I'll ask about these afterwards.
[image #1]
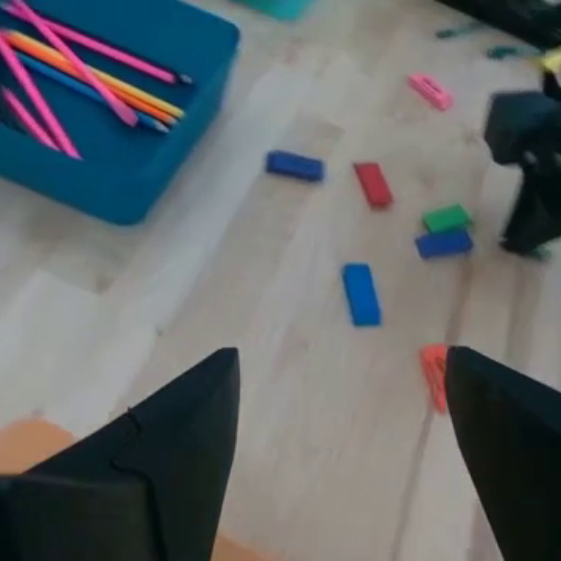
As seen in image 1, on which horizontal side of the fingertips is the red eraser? Right.
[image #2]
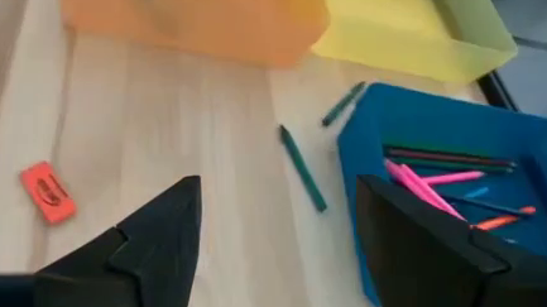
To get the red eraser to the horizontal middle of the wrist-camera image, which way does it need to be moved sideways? Right.
